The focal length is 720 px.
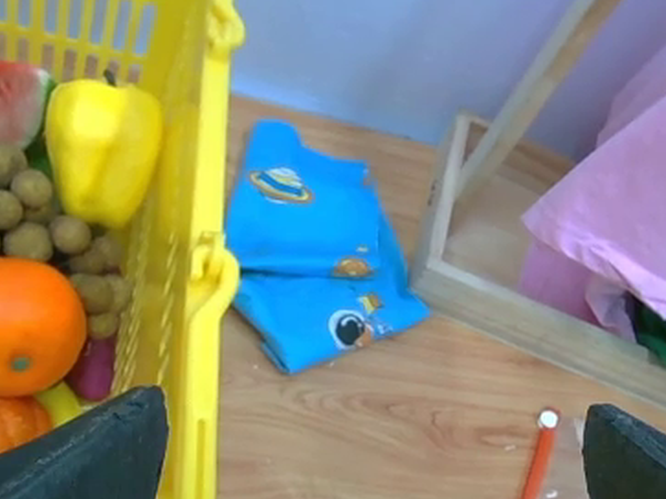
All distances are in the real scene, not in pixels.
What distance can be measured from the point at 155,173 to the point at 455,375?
0.303 m

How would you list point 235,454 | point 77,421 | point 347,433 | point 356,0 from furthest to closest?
point 356,0
point 347,433
point 235,454
point 77,421

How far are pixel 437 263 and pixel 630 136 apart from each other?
0.712 ft

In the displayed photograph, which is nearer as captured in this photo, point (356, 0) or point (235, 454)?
point (235, 454)

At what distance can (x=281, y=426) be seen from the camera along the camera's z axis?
0.528 m

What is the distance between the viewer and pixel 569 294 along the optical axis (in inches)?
26.12

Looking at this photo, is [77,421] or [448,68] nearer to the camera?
[77,421]

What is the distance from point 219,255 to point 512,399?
1.317 feet

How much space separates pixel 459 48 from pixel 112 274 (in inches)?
16.92

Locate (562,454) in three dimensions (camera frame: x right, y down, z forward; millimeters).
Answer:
(197, 175, 592)

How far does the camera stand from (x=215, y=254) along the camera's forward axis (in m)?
0.291

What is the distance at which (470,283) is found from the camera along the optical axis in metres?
0.610

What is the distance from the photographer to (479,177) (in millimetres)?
652

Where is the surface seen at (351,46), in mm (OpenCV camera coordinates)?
(19, -196, 722)

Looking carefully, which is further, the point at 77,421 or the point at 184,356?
the point at 184,356

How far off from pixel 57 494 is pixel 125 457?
0.088ft

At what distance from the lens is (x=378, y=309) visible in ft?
2.009

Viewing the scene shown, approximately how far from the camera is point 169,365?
29.2cm

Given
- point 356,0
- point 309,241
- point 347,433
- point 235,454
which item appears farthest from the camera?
point 356,0

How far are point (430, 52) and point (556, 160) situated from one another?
7.23 inches

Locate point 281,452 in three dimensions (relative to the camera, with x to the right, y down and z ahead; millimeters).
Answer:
(-38, 148, 515)

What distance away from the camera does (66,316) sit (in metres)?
0.386

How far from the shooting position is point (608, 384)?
0.655 metres
